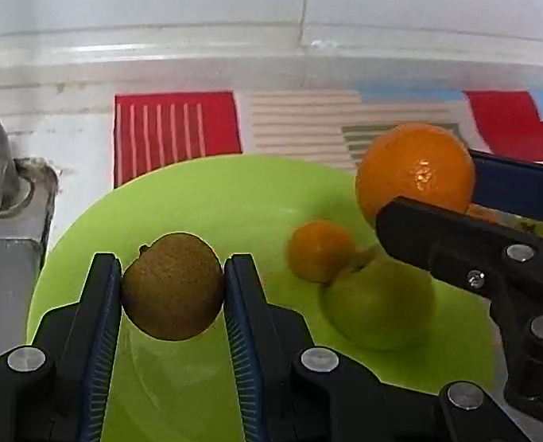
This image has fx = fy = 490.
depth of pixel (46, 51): 31.2cm
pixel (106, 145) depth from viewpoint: 31.8cm
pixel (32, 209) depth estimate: 28.7cm
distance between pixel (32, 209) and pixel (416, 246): 24.6cm
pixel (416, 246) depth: 13.5cm
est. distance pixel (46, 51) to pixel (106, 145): 8.7cm
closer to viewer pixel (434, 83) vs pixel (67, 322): pixel (67, 322)
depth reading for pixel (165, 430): 18.5cm
